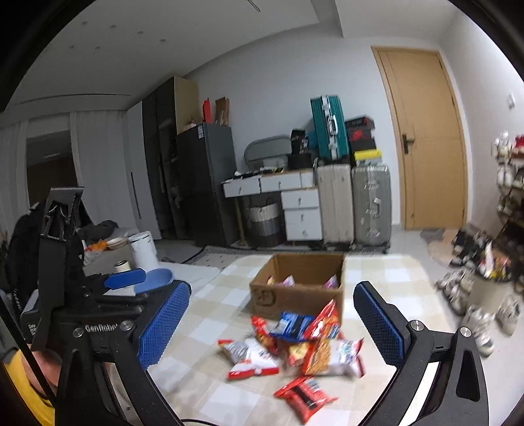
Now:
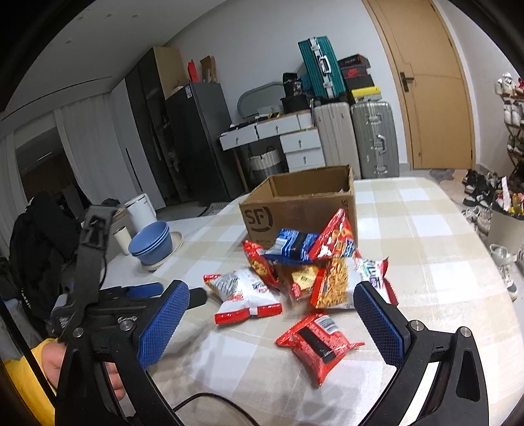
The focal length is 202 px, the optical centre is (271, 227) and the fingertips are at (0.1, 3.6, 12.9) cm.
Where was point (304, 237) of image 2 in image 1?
[301, 321]
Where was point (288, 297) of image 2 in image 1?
[284, 362]
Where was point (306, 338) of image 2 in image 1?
[297, 393]
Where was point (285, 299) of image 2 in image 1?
[282, 363]
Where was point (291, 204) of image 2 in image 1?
[293, 292]
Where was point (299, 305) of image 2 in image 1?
[293, 369]
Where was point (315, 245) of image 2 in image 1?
[309, 328]
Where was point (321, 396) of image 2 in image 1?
out of view
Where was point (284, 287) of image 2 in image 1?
[282, 354]
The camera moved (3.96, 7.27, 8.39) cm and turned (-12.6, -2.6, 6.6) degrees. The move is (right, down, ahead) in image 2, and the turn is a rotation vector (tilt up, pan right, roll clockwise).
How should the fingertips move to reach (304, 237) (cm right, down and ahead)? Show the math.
Match in image 1: (301, 321)
Lens distortion: too large to triangulate
Estimated depth ≈ 27.8 cm
Right of the camera = (x - centre x) × depth / focal length = (304 - 271) × 27.8 / 202 = 4.5 cm
Down from the camera = (y - centre y) × depth / focal length = (237 - 227) × 27.8 / 202 = 1.4 cm
From the fingertips = (right, down, depth) - fingertips = (4.5, 1.4, 27.8) - (0.1, 3.6, 12.9) = (4.4, -2.2, 14.9) cm
Would the fingertips close on that exact spot? no
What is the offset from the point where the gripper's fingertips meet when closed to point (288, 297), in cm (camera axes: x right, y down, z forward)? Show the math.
Match in image 1: (284, 362)
Lens distortion: too large to triangulate
Estimated depth ≈ 27.0 cm
Right of the camera ≈ 2.4 cm
Down from the camera ≈ 9.8 cm
From the fingertips = (right, down, depth) - fingertips = (2.4, 9.8, 27.0) - (0.1, 3.6, 12.9) = (2.3, 6.2, 14.1) cm
Would the fingertips close on that exact spot? no
